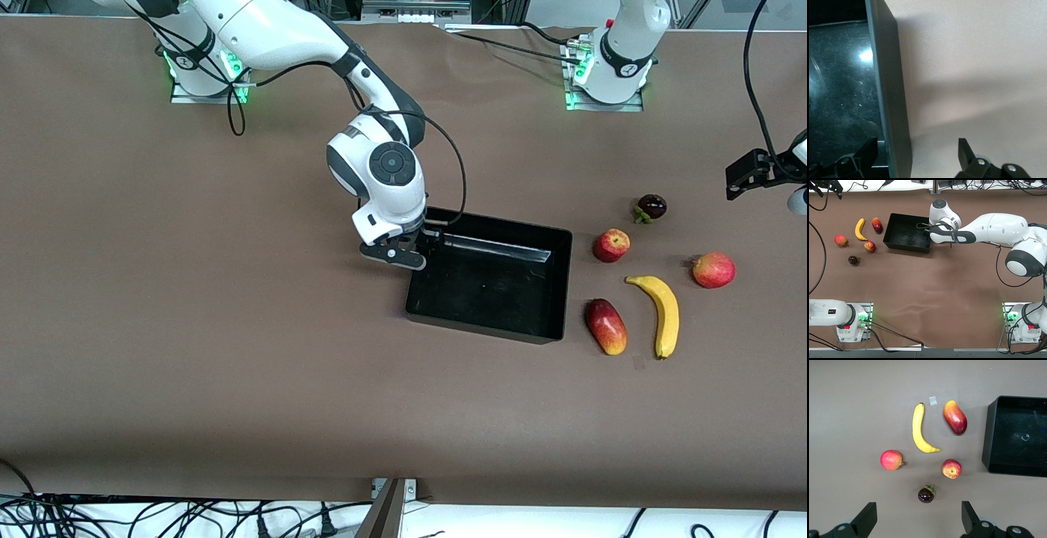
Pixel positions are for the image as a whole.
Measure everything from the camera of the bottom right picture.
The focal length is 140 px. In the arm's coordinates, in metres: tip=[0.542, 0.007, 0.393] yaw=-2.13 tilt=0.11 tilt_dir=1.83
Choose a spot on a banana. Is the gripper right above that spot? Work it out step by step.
Banana: at (918, 432)
Spot straight below the gripper: (934, 449)
Offset right in the image ≈ -0.056 m
Offset up in the image ≈ 0.067 m
Image right, in the arm's axes = (cos(yaw), sin(yaw)) = (cos(-2.13), sin(-2.13)) = (-0.531, -0.848)
Image up, in the arm's axes = (-sin(yaw), cos(yaw)) = (0.848, -0.531)
Move = offset right × image right + offset up × image up = -0.056 × (-0.531, -0.848) + 0.067 × (0.848, -0.531) = (0.087, 0.012) m
Target = tip + move = (0.542, 0.007) + (0.087, 0.012) = (0.629, 0.019) m
Length of the move = √(0.087² + 0.012²) = 0.088 m
Lined up (within 0.02 m)? 0.088 ≥ 0.02, so no
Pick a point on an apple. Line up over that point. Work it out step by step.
Apple: at (951, 469)
Spot straight below the gripper: (934, 449)
Offset right in the image ≈ 0.063 m
Offset up in the image ≈ -0.062 m
Image right, in the arm's axes = (cos(yaw), sin(yaw)) = (cos(-2.13), sin(-2.13)) = (-0.531, -0.848)
Image up, in the arm's axes = (-sin(yaw), cos(yaw)) = (0.848, -0.531)
Move = offset right × image right + offset up × image up = 0.063 × (-0.531, -0.848) + (-0.062) × (0.848, -0.531) = (-0.086, -0.021) m
Target = tip + move = (0.542, 0.007) + (-0.086, -0.021) = (0.456, -0.014) m
Length of the move = √((-0.086)² + (-0.021)²) = 0.089 m
Lined up to begin with (within 0.02 m)? 0.089 ≥ 0.02, so no
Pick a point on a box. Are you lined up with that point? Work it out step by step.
Box: at (989, 433)
Spot straight below the gripper: (934, 449)
Offset right in the image ≈ 0.185 m
Offset up in the image ≈ 0.060 m
Image right, in the arm's axes = (cos(yaw), sin(yaw)) = (cos(-2.13), sin(-2.13)) = (-0.531, -0.848)
Image up, in the arm's axes = (-sin(yaw), cos(yaw)) = (0.848, -0.531)
Move = offset right × image right + offset up × image up = 0.185 × (-0.531, -0.848) + 0.060 × (0.848, -0.531) = (-0.047, -0.189) m
Target = tip + move = (0.542, 0.007) + (-0.047, -0.189) = (0.495, -0.182) m
Length of the move = √((-0.047)² + (-0.189)²) = 0.195 m
Lined up (within 0.02 m)? 0.195 ≥ 0.02, so no
